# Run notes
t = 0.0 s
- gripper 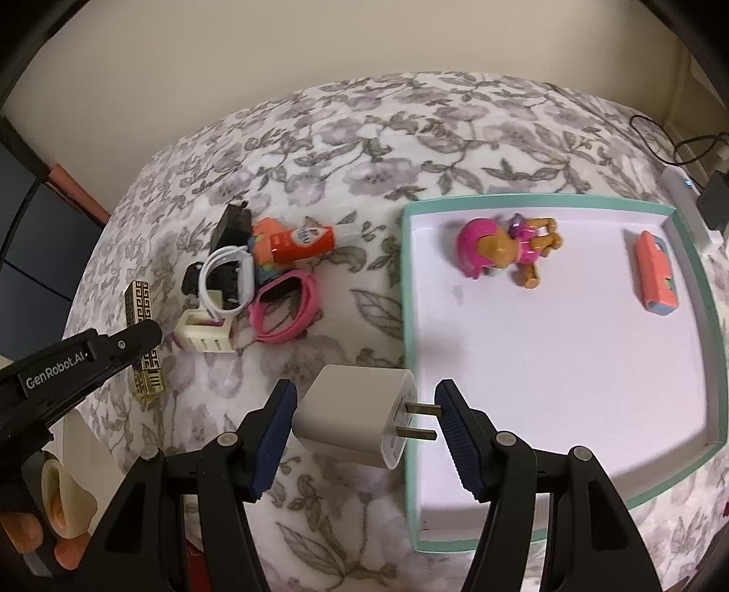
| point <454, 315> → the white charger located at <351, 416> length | 4.5 in |
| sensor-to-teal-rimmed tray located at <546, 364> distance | 6.1 in |
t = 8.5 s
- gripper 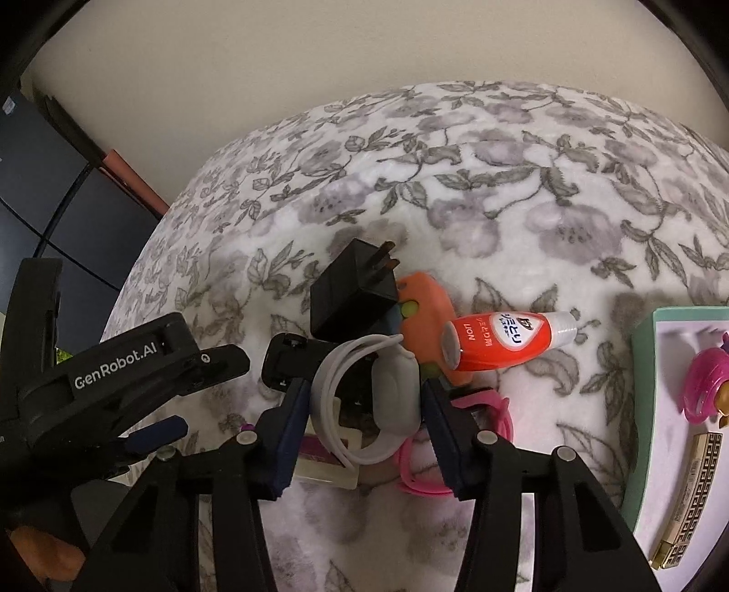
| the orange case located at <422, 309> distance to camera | 5.8 in |
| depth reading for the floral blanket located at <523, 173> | 6.9 in |
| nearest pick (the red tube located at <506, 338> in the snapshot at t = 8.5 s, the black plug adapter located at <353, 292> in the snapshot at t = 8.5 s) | the red tube |
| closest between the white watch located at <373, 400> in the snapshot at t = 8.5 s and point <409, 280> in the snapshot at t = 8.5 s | the white watch located at <373, 400> in the snapshot at t = 8.5 s |
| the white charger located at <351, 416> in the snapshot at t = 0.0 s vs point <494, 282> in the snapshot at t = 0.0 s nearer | the white charger located at <351, 416> in the snapshot at t = 0.0 s |
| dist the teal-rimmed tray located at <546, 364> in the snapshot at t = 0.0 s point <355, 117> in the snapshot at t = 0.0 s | 14.1 in |
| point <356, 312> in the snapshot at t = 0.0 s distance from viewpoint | 8.2 in |
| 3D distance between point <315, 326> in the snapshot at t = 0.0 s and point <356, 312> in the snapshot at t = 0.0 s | 1.3 in |
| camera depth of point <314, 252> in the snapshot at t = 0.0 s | 8.4 in |
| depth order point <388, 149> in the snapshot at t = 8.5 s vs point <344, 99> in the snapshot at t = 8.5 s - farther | point <344, 99> in the snapshot at t = 8.5 s |
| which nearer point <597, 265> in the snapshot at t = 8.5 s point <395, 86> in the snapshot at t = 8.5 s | point <597, 265> in the snapshot at t = 8.5 s |
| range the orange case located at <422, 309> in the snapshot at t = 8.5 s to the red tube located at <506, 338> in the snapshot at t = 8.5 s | 2.0 in |
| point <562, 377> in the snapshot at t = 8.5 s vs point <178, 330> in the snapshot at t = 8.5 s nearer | point <178, 330> in the snapshot at t = 8.5 s |
